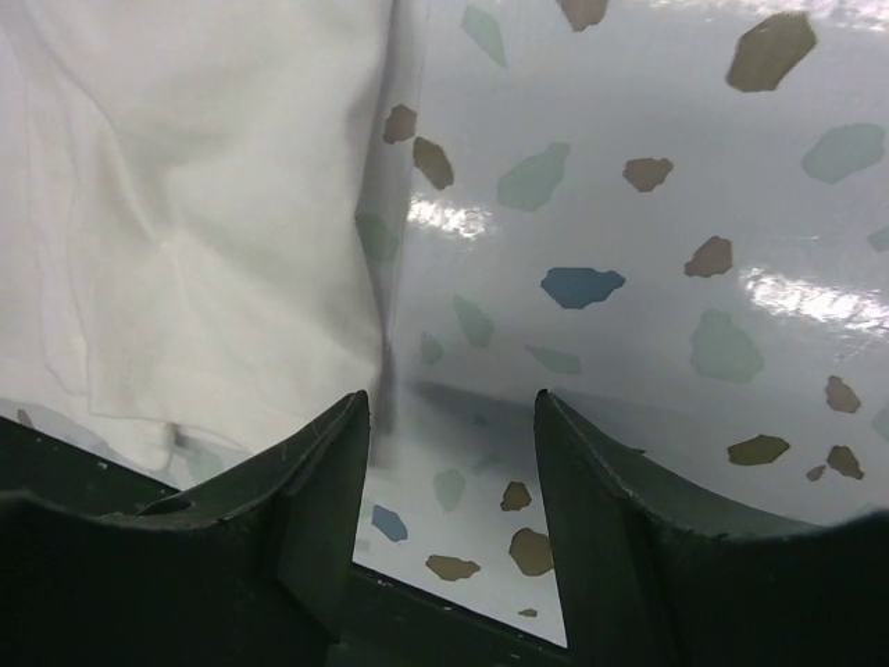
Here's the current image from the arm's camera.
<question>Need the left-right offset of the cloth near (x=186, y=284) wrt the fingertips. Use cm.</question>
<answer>Left: 8.7 centimeters</answer>
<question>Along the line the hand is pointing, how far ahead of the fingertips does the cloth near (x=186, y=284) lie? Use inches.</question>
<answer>About 1.9 inches</answer>
